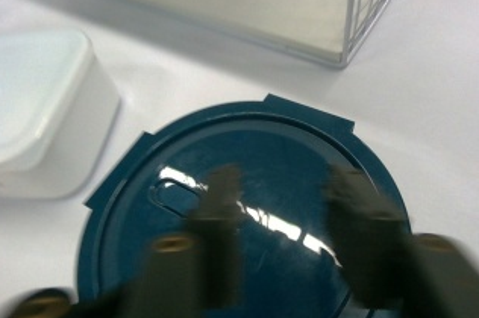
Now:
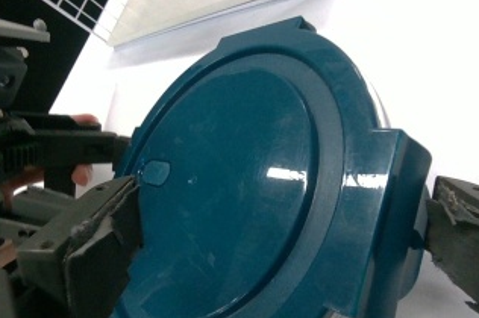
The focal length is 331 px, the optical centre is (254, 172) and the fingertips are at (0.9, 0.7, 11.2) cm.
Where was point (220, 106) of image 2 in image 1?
[265, 168]
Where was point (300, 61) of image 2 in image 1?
[352, 164]
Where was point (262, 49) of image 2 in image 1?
[315, 131]
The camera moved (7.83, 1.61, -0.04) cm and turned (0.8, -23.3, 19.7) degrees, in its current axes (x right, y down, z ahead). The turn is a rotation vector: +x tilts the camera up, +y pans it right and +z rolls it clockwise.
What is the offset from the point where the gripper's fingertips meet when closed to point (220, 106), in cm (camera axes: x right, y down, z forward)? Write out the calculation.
Match in image 1: (265, 168)
Lens distortion: small
Corrected for the turn = (265, 168) rotated by (-0.8, 23.3, -19.7) degrees = (405, 144)
Shift in x = 405 - 220 = 185 px
Pixels from centre = 405 - 254 = 151 px
Depth = (focal length × move right - pixels from centre × move ahead) / shift = (331 × 7.83 - 151 × (-0.04)) / 185 = (2591.73 - (-6.04)) / 185 = 2597.77 / 185 = 14.0 cm
Right of the camera = (x - centre x) × depth / focal length = (220 - 254) × 14.0 / 331 = -1.4 cm
Down from the camera = (y - centre y) × depth / focal length = (106 - 172) × 14.0 / 331 = -2.8 cm
From the fingertips = (right, down, depth) - fingertips = (-1.4, -2.8, 14.0) - (0.9, 0.7, 11.2) = (-2.3, -3.5, 2.8) cm
Would the fingertips close on that exact spot? no
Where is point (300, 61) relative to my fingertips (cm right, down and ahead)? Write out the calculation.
Match in image 1: (352, 164)
Lens distortion: small
Corrected for the turn = (352, 164) rotated by (-0.8, 23.3, -19.7) degrees = (515, 100)
Shift in x = 515 - 300 = 215 px
Pixels from centre = 515 - 254 = 261 px
Depth = (focal length × move right - pixels from centre × move ahead) / shift = (331 × 7.83 - 261 × (-0.04)) / 215 = (2591.73 - (-10.44)) / 215 = 2602.17 / 215 = 12.1 cm
Right of the camera = (x - centre x) × depth / focal length = (300 - 254) × 12.1 / 331 = 1.7 cm
Down from the camera = (y - centre y) × depth / focal length = (61 - 172) × 12.1 / 331 = -4.1 cm
From the fingertips = (right, down, depth) - fingertips = (1.7, -4.1, 12.1) - (0.9, 0.7, 11.2) = (0.8, -4.8, 0.9) cm
Would the fingertips close on that exact spot? no
